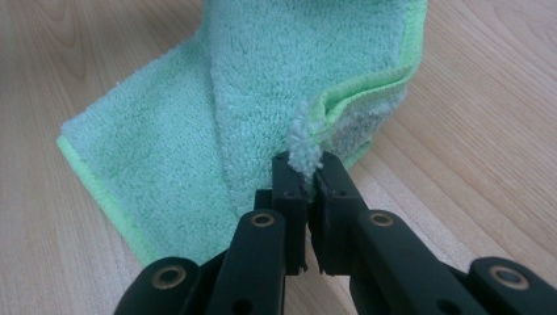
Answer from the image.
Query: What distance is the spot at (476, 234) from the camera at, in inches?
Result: 5
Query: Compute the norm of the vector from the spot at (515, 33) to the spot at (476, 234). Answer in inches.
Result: 5
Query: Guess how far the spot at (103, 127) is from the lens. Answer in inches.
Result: 6
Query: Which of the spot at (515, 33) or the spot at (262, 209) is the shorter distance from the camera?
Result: spot at (262, 209)
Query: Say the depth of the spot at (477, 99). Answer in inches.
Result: 6
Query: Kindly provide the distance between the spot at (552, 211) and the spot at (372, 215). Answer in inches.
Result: 4
